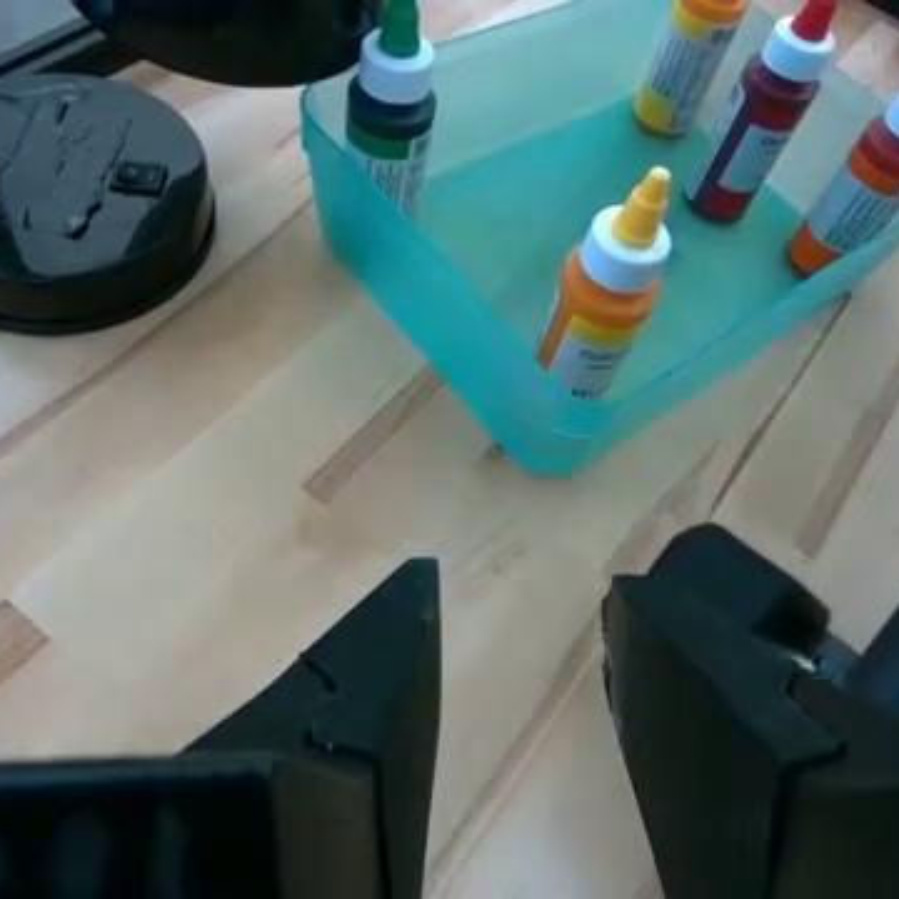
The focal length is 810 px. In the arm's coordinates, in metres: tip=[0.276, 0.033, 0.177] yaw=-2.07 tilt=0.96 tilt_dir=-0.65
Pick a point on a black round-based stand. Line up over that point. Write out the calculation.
Black round-based stand: at (48, 186)
Where the gripper would land: (370, 826)
Offset right in the picture ≈ -0.150 m
Offset up in the picture ≈ 0.225 m
Picture right, in the arm's axes = (cos(yaw), sin(yaw)) = (cos(-2.07), sin(-2.07)) = (-0.479, -0.878)
Picture up, in the arm's axes = (-sin(yaw), cos(yaw)) = (0.878, -0.479)
Move = offset right · picture right + offset up · picture up = -0.150 · (-0.479, -0.878) + 0.225 · (0.878, -0.479) = (0.269, 0.024) m
Goal = tip + move = (0.276, 0.033) + (0.269, 0.024) = (0.545, 0.057) m
Length of the move = √(0.269² + 0.024²) = 0.270 m
Lined up already (within 0.02 m)? 0.270 ≥ 0.02, so no
